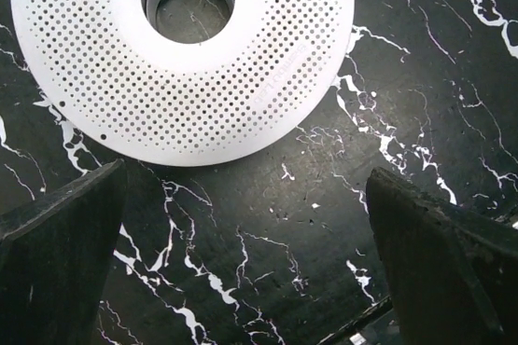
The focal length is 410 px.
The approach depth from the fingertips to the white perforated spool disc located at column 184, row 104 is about 7.8 centimeters.
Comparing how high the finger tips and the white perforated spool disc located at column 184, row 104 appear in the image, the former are lower.
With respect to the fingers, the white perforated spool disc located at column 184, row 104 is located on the left.
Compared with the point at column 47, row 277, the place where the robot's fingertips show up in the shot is higher.
